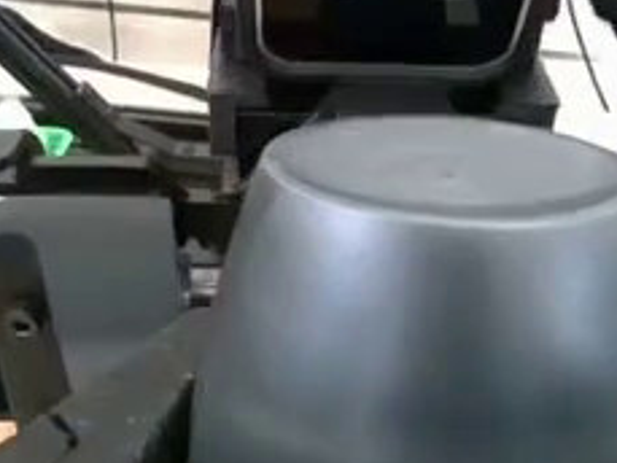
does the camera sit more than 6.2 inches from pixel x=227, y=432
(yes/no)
no
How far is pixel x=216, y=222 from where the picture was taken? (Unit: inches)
Approximately 5.7 inches.
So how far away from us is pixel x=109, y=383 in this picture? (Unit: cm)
The depth is 8.3 centimetres.
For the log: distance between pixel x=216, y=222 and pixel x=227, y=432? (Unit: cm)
I get 7.5 centimetres.
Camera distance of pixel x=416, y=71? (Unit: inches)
The camera is 5.8 inches from pixel x=416, y=71.
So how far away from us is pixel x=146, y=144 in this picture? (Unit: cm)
Approximately 60.1 centimetres.
